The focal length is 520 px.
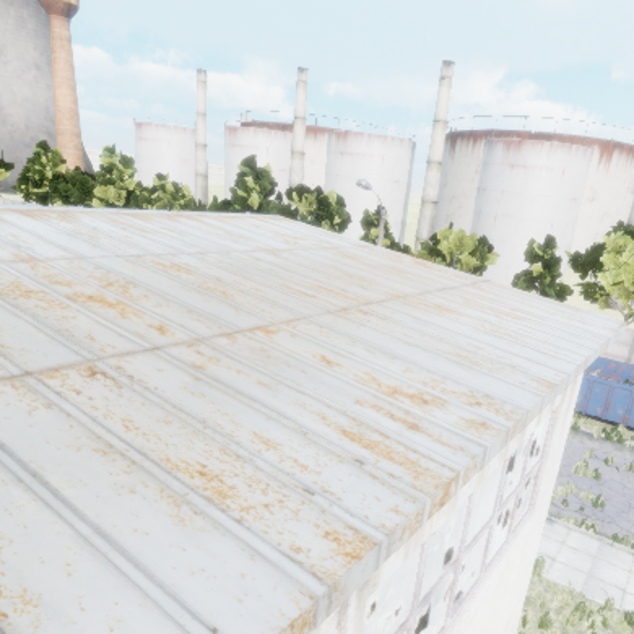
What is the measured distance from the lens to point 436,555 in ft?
36.5

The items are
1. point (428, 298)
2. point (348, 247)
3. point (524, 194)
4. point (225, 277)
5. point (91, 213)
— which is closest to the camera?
point (225, 277)

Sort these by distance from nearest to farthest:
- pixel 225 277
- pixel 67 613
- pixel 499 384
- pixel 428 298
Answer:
pixel 67 613 → pixel 499 384 → pixel 225 277 → pixel 428 298

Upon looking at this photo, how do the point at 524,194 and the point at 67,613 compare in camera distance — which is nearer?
the point at 67,613

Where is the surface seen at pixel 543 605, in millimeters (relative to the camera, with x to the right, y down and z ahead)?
(5975, 7595, 12377)

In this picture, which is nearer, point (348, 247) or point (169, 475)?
point (169, 475)

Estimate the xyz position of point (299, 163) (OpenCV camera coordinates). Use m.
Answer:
(-2.08, -22.87, 83.28)

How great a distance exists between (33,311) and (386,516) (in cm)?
377

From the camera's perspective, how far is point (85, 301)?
5409 mm

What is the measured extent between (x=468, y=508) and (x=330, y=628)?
2663mm

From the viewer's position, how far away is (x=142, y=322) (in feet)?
16.7

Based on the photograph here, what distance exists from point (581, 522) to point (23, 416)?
17.6 meters

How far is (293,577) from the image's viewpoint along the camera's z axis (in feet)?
7.53

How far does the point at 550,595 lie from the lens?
12840mm

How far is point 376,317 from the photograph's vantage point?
6.53m

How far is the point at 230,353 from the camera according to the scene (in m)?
4.71

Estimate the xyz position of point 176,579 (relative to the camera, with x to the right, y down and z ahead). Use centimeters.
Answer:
(-60, 115, 222)

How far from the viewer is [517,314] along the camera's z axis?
315 inches

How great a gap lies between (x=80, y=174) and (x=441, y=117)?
45886 millimetres

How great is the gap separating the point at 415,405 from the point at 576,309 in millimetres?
6346

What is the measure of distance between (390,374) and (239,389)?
1.49 m

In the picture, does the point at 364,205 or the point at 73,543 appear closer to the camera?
the point at 73,543

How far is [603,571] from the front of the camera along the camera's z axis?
1387 cm
